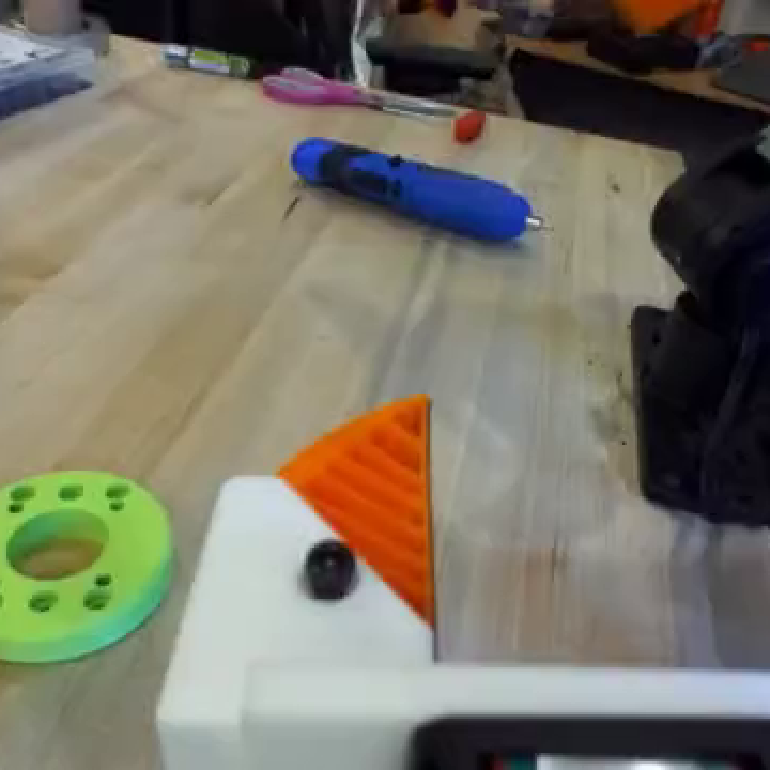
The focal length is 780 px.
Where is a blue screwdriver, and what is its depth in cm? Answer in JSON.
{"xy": [409, 189], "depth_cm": 62.3}
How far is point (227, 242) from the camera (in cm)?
57.1
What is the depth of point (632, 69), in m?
1.68
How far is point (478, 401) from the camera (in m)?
0.47
